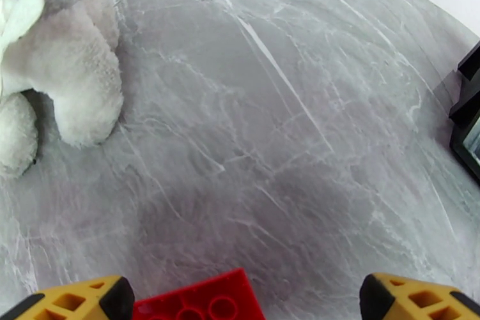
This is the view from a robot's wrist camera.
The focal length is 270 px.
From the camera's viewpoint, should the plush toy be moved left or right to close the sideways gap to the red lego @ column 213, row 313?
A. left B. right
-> B
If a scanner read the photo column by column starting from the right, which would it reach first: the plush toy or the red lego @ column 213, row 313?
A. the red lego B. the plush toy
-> A
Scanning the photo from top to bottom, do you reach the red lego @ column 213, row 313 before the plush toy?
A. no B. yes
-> A
